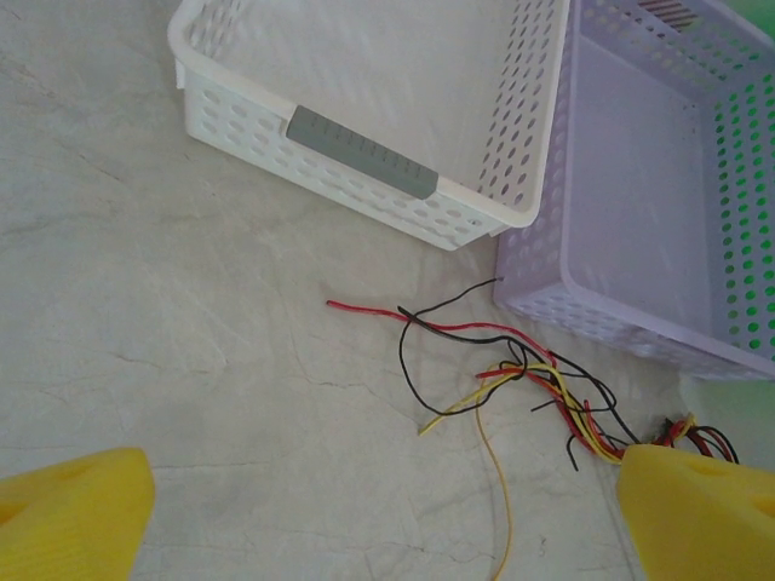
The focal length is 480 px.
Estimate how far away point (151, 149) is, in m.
0.279
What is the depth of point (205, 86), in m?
0.228
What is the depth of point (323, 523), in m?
0.263
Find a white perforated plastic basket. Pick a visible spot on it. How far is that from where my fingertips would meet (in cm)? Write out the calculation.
Where the fingertips would meet: pixel (384, 472), depth ≈ 9.3 cm
White perforated plastic basket: pixel (445, 84), depth ≈ 37.8 cm
Forward = object depth - fingertip depth = 37.8 - 9.3 = 28.5 cm
Right of the fingertips ≈ 5.1 cm
Down from the fingertips ≈ -20.1 cm
Straight-line distance = √(forward² + right² + down²) = √(28.5² + 5.1² + (-20.1)²) = 35.2 cm
